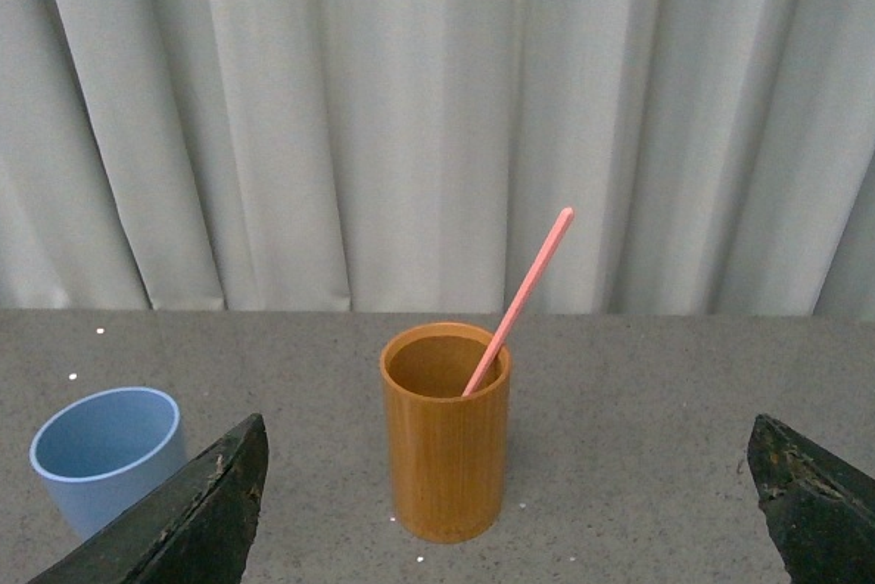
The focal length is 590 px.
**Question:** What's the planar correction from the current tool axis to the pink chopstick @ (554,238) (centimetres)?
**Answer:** The gripper should go 6 centimetres to the right and 8 centimetres down.

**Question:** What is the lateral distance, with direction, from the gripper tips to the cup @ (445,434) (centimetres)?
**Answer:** From here, 1 centimetre to the left.

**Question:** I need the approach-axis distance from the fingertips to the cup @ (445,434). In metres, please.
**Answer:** Close to 0.19 metres.

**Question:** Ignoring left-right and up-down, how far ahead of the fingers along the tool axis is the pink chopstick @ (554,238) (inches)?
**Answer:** About 10 inches along the axis.

